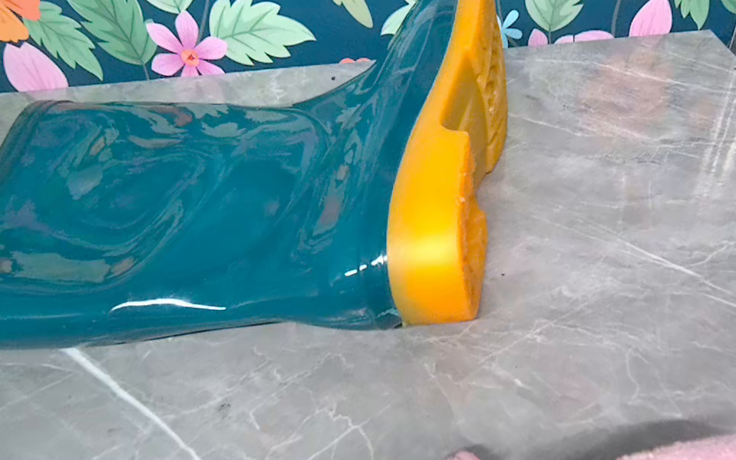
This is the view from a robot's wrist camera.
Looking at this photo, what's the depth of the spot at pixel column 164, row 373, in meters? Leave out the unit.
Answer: 0.238
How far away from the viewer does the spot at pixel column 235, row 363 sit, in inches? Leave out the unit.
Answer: 9.3
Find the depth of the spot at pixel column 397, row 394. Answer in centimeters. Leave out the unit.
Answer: 20.9
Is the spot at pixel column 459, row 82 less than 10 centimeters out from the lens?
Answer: no
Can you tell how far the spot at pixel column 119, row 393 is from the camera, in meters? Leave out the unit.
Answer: 0.235
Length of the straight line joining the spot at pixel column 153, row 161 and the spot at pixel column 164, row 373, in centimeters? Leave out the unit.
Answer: 10.6
